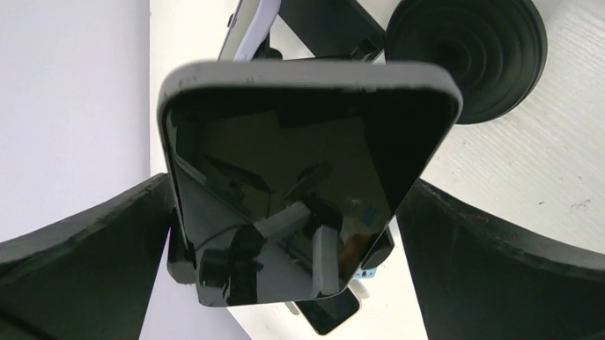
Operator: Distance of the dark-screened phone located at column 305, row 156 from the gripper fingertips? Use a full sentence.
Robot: From the fingertips, the distance to the dark-screened phone located at column 305, row 156 comes to 6 cm.
